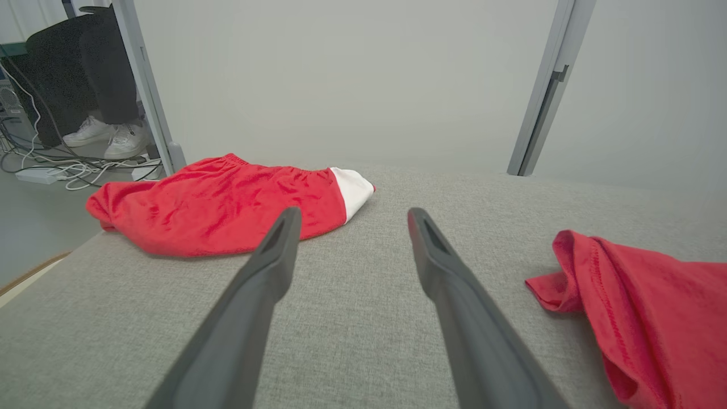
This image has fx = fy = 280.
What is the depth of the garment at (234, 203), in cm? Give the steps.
True size ≈ 25.9 cm
Edge pixels: (115, 230), (361, 175)
Size in the image = √((361 − 115)² + (230 − 175)²) = 252 px
Depth = focal length × true size / size in the image = 280 × 25.9 / 252 = 28.8 cm
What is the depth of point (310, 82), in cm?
67.9
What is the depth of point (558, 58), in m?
0.576
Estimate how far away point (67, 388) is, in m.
0.160
